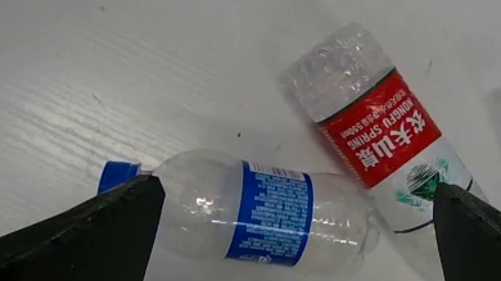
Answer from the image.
- For the red-white label @ (384,128) to come late in a sideways sweep across the picture, which side should the sweep start on, right or left?
(a) left
(b) right
- a
- A card covers exactly one half of the image, right or left. Which half must it be if the red-white label @ (384,128) is showing?
(a) left
(b) right
- a
